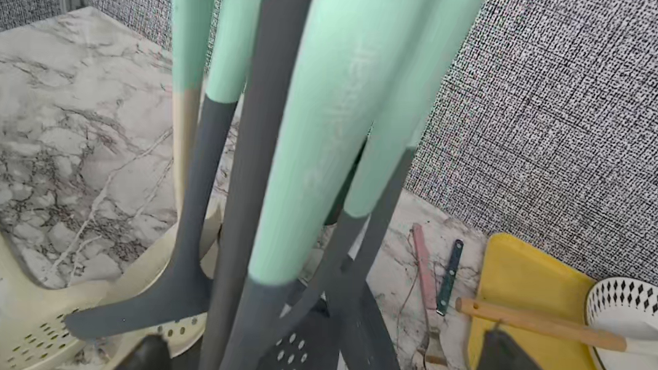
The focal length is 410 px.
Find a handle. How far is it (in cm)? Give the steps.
Pixel: (540, 323)
Edges: (456, 302), (626, 345)
Span in the image = sqrt((626 - 456)**2 + (345 - 302)**2) = 175 px
Real span ~ 18.4 cm
Depth = focal length * real span / span in the image = 410 * 18.4 / 175 = 43.1 cm
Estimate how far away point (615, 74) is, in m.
0.455
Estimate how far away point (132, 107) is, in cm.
61.5
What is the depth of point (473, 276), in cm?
52.9
